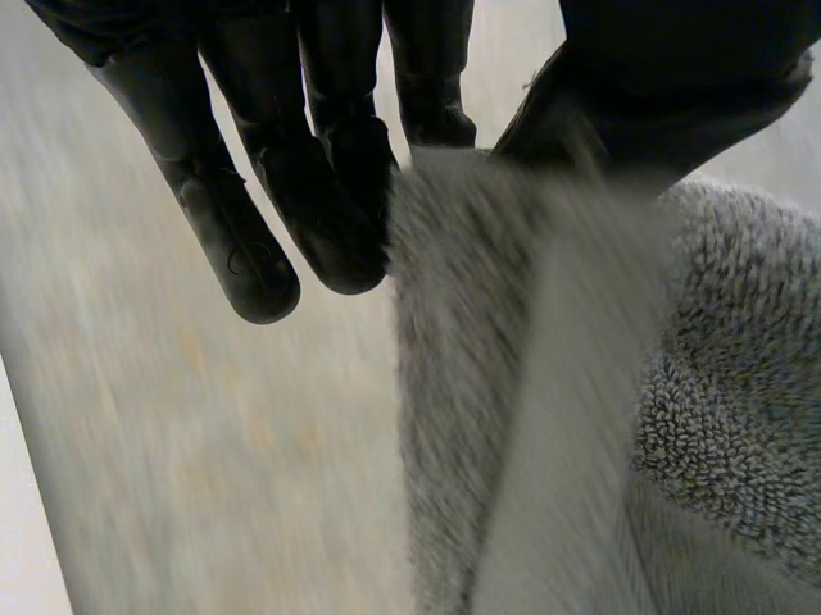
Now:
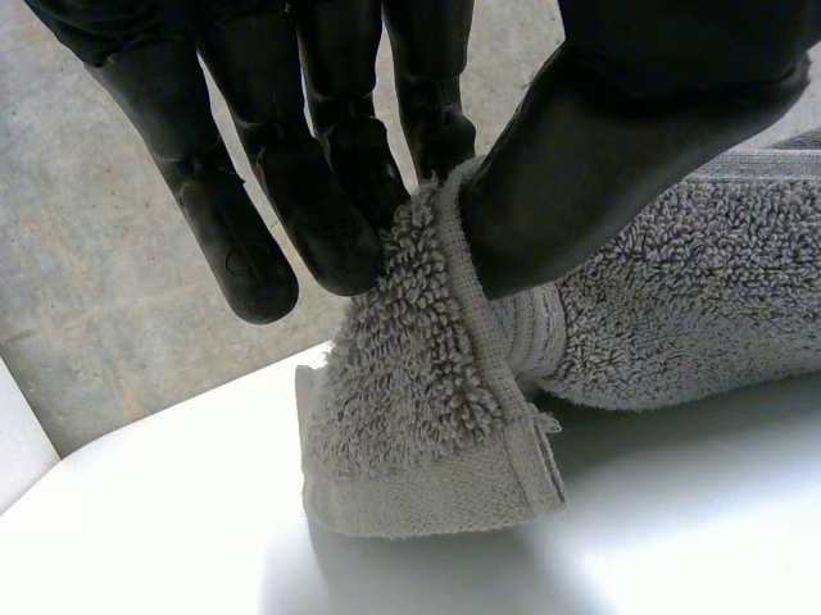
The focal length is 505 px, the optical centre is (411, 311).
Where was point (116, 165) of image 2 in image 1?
[251, 592]
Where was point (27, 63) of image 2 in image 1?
[191, 512]
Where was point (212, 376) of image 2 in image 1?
out of view
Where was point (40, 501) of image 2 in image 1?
out of view
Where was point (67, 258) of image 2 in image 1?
out of view
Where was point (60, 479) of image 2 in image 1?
out of view
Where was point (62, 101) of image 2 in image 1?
[213, 540]
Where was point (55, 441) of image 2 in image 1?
out of view
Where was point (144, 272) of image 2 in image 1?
out of view
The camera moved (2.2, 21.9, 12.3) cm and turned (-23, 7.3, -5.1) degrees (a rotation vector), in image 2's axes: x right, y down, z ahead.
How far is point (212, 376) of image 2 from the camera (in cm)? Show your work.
Match in image 1: out of view, so can't triangulate
Depth by eye ≈ 58.8 cm
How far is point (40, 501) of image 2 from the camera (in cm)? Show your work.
Match in image 1: out of view, so can't triangulate
Depth by eye ≈ 43.5 cm
